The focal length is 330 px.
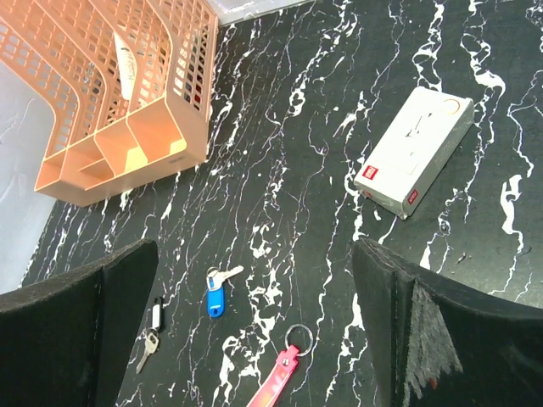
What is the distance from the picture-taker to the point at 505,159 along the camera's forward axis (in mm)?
290

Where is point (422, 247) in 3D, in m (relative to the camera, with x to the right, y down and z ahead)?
(0.137, 0.037, 0.302)

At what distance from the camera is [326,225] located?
1.186 feet

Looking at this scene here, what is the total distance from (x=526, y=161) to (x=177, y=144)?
464mm

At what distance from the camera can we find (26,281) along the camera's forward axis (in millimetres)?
678

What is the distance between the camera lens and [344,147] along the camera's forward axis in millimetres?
382

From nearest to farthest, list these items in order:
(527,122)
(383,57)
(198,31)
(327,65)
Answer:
(527,122), (383,57), (327,65), (198,31)

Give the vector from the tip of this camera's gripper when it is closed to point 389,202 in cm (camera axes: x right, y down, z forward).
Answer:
(11.6, -2.1, 15.9)

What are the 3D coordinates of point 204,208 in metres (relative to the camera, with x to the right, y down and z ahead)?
(-0.096, 0.002, 0.472)

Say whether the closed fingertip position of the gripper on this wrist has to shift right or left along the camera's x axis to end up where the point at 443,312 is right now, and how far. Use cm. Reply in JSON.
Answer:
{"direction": "right", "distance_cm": 4.7}

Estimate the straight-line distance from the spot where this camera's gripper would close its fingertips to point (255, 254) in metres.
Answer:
0.251

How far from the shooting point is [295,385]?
1.050 ft

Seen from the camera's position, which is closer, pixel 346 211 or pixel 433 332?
pixel 433 332

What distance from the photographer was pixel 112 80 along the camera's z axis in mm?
581

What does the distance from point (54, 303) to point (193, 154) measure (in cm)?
42.7

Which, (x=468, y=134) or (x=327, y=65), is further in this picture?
(x=327, y=65)

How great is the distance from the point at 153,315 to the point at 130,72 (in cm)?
41.5

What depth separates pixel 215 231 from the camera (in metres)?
0.444

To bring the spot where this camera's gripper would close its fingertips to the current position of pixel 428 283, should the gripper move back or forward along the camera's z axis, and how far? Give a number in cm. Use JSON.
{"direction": "back", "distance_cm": 5.9}

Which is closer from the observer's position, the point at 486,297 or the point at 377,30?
the point at 486,297

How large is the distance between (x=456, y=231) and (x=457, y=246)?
1.3 cm

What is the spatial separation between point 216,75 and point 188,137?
0.153 metres

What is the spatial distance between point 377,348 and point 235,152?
39.1 centimetres

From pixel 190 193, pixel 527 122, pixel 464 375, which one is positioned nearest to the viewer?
pixel 464 375

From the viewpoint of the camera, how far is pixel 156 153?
20.81 inches

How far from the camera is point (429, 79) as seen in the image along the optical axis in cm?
35.5

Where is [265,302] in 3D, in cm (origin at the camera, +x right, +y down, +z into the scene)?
(-0.7, 10.6, 36.8)
